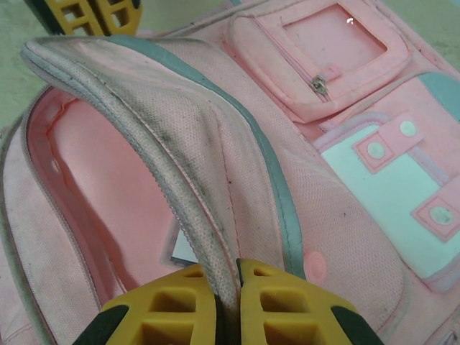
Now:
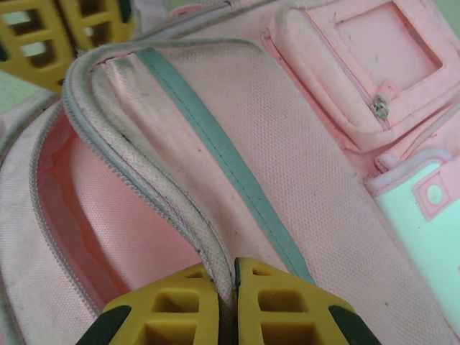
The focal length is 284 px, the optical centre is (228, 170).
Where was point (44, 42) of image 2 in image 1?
moved
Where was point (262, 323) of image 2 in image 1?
on the gripper
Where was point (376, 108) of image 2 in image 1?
[317, 86]
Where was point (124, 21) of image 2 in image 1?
moved
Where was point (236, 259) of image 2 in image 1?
on the gripper
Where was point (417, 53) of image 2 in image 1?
[365, 42]
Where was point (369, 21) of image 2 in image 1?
[316, 21]
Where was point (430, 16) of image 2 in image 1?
[374, 11]
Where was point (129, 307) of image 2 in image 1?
on the gripper
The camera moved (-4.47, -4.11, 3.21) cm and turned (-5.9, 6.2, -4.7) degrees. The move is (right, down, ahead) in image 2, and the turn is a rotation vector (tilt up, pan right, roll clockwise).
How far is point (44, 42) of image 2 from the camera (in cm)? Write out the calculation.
In image 1: it moved, so can't triangulate
Depth ≈ 10.5 cm
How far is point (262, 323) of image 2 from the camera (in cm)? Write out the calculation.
In image 1: it moves with the camera, so can't triangulate
Depth ≈ 5.8 cm
